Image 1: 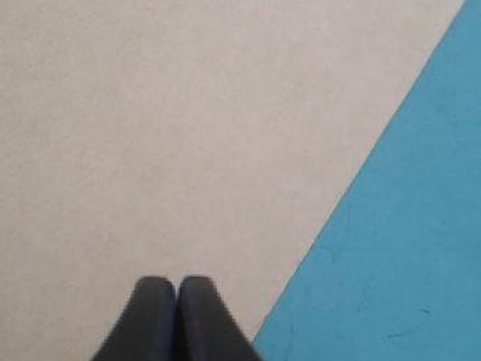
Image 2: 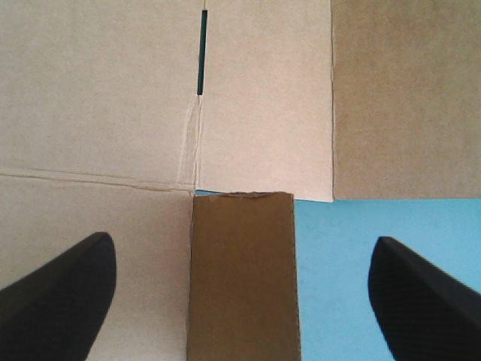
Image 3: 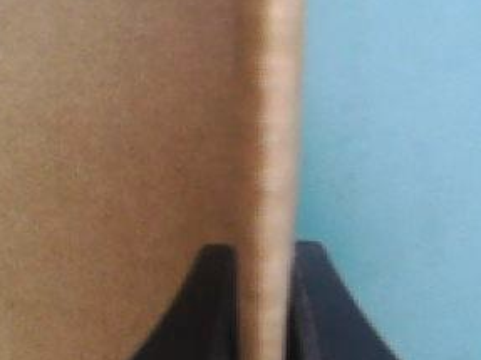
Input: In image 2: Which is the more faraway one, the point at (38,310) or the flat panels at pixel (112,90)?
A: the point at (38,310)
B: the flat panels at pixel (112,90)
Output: B
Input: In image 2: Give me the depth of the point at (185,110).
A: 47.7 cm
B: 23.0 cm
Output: B
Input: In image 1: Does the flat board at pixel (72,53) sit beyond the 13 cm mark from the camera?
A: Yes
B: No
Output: A
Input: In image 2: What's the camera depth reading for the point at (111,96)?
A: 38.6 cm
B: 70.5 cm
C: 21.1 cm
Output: C
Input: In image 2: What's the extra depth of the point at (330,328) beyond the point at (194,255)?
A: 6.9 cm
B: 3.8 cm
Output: B
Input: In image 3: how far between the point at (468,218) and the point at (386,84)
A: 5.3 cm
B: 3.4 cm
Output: A
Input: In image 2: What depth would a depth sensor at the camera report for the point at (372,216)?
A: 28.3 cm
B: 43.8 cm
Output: A
